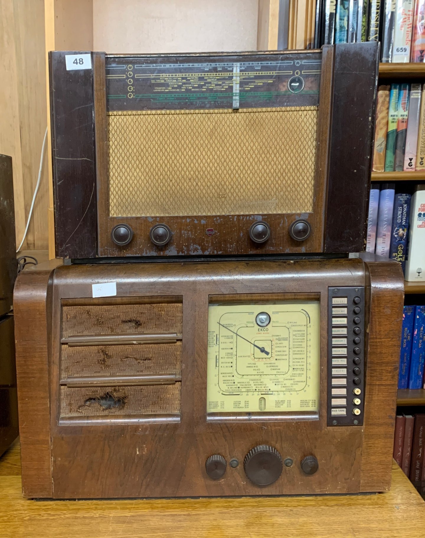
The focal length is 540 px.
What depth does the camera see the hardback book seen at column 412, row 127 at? 1246 millimeters
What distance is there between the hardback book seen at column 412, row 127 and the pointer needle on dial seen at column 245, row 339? 715 millimeters
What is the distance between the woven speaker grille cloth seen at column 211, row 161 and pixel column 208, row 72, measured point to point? 136 millimeters
